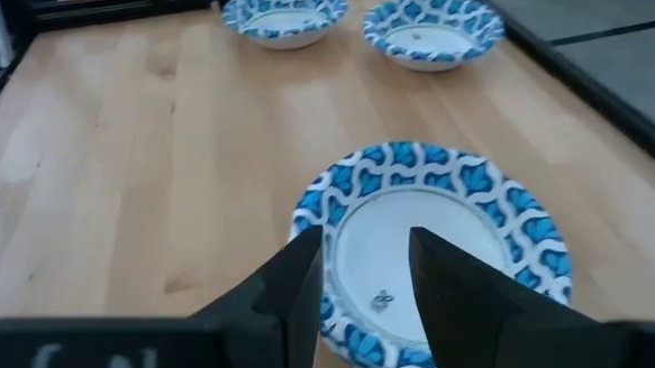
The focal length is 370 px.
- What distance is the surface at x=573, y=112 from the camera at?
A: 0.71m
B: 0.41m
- B
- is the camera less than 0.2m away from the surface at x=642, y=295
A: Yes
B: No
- B
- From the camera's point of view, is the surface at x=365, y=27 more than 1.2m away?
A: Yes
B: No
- B
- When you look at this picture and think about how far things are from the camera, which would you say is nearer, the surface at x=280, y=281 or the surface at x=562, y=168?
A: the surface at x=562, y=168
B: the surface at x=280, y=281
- B
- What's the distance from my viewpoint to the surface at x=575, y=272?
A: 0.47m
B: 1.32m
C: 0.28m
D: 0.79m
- C
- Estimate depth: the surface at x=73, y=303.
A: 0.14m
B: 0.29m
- B
